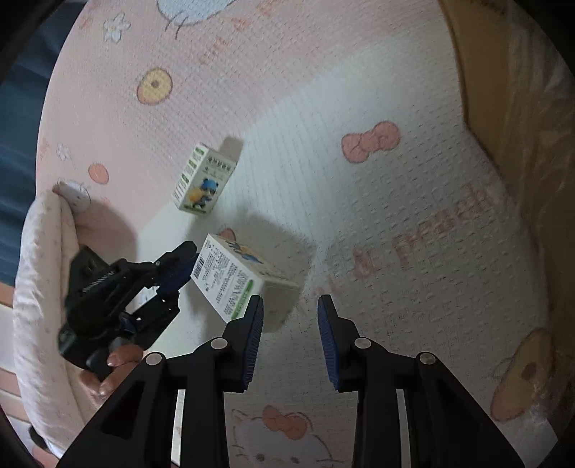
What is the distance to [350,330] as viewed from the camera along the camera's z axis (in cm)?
9.0

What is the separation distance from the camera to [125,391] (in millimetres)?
46

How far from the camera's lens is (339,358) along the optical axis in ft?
0.246

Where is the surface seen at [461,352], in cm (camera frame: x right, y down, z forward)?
(10.9, 6.9, 9.1)

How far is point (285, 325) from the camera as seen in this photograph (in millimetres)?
205

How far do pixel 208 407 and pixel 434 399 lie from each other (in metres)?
0.069

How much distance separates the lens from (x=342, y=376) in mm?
67

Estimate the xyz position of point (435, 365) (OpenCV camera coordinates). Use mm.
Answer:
(54, 45, 58)

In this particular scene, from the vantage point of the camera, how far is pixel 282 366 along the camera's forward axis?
7.82 inches

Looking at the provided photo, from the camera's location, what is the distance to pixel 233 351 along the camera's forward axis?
0.080 m

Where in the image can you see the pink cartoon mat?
[359, 216]

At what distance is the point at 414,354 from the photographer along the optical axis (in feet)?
0.379
